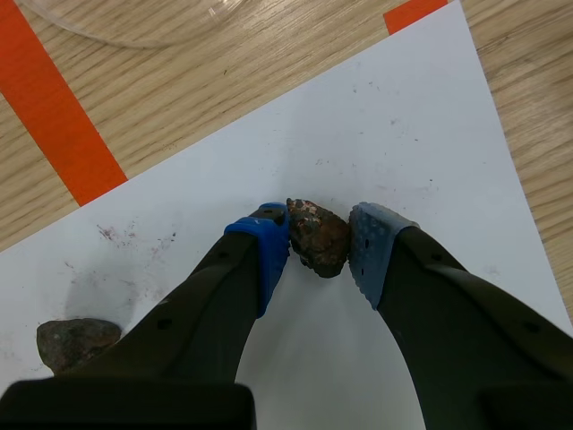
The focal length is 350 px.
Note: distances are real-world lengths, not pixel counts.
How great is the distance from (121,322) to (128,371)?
0.259 ft

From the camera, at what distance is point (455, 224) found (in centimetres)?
12.5

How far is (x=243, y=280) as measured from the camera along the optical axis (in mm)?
104

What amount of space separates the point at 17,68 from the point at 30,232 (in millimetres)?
54

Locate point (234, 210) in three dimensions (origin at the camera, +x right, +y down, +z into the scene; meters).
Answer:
(-0.019, -0.004, 0.122)

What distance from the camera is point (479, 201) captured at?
12.3 cm

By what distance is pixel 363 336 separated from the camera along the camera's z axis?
13.6 cm

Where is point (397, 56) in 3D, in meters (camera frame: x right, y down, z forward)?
(0.034, -0.052, 0.110)

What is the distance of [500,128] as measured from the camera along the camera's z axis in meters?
0.116

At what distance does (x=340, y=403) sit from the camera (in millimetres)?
144

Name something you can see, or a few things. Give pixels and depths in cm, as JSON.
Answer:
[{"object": "white paper sheet", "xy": [422, 135], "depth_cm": 11.7}]

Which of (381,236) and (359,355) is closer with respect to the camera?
(381,236)

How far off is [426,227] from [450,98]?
4.4 centimetres

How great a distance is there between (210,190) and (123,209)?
0.103ft

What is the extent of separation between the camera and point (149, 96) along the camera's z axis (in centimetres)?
11.2

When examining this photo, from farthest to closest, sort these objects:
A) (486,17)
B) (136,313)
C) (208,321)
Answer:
(136,313)
(486,17)
(208,321)

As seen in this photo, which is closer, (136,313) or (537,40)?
(537,40)

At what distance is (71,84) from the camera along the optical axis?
0.111 meters
